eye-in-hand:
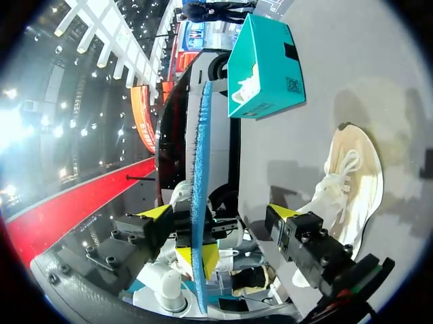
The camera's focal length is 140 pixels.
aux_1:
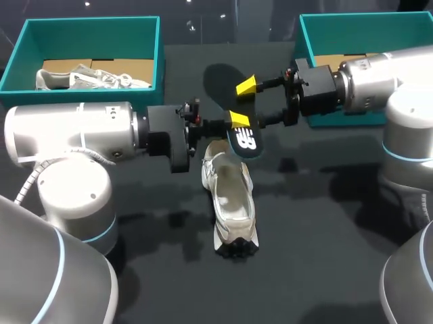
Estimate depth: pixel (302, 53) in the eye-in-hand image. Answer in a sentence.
Pixel (302, 53) in the eye-in-hand image lies at roughly 0.272 meters from the camera.
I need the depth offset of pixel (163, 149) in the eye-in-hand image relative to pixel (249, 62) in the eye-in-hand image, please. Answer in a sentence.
The difference in camera distance, pixel (163, 149) in the eye-in-hand image minus pixel (249, 62) in the eye-in-hand image, is 1.951 meters.
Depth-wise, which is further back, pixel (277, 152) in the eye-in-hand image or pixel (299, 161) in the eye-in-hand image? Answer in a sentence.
Of pixel (277, 152) in the eye-in-hand image and pixel (299, 161) in the eye-in-hand image, the one farther from the camera is pixel (277, 152) in the eye-in-hand image.
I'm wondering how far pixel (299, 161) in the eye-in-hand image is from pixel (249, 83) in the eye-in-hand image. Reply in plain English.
Straight-line distance, pixel (249, 83) in the eye-in-hand image to pixel (299, 161) in the eye-in-hand image: 0.292 meters.
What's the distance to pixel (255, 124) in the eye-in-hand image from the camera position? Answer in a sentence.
From where the picture was taken, pixel (255, 124) in the eye-in-hand image is about 0.688 meters away.
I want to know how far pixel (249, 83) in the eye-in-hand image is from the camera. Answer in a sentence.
Looking through the camera, pixel (249, 83) in the eye-in-hand image is about 0.426 meters away.
